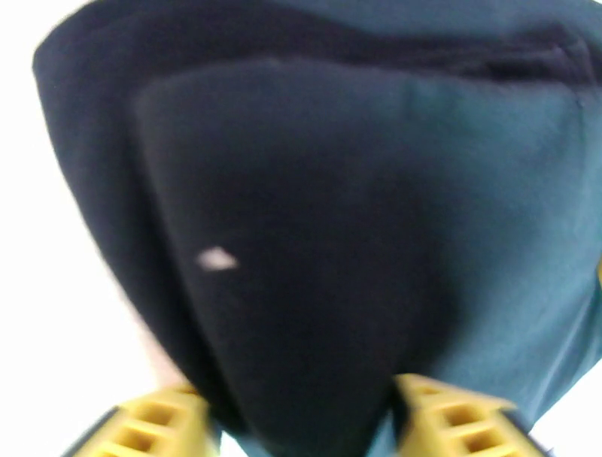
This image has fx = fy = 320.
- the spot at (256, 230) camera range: 2.9 in
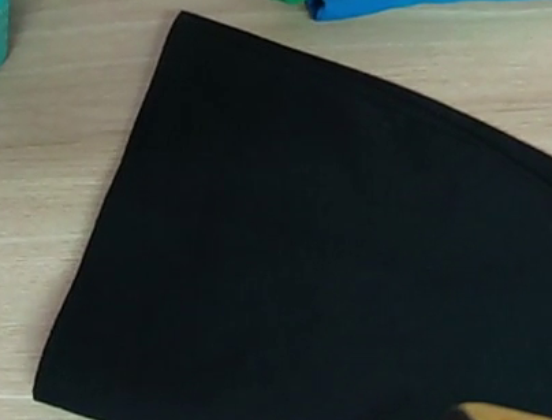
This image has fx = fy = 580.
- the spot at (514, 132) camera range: 13.5 in
